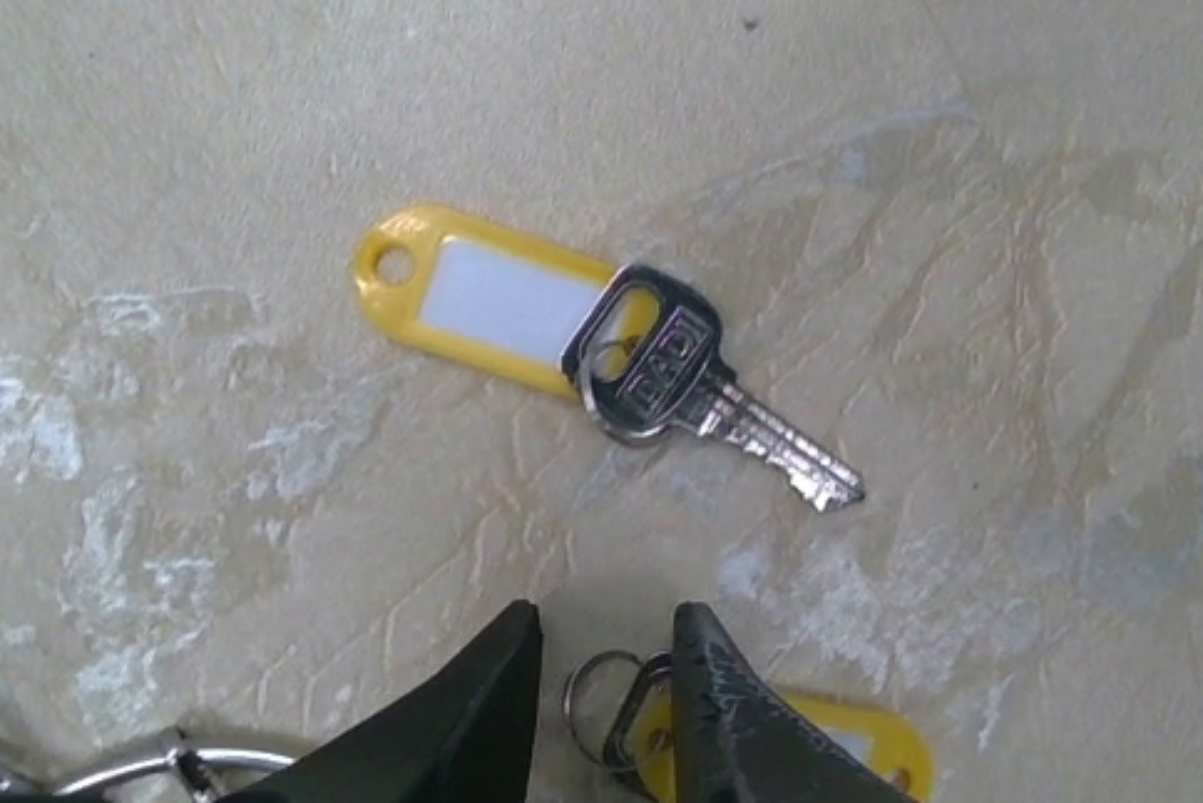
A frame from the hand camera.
1. Which of the yellow tag located at <873, 734> or the silver key located at <674, 381> would a wiper moving upward from the image's bottom border reach sooner?
the yellow tag
2. A guess about which side of the yellow tag located at <873, 734> the silver key located at <674, 381> is on turned out correct. Which side was guessed, left or right?
left
3. To approach the silver key located at <674, 381> from the side away from the yellow-tagged key located at <458, 287>, do I come in from the right or left, in the camera view?
right
4. Looking through the back of a transparency of this image, is the yellow tag located at <873, 734> on the right or left of the yellow-tagged key located at <458, 287>?
left
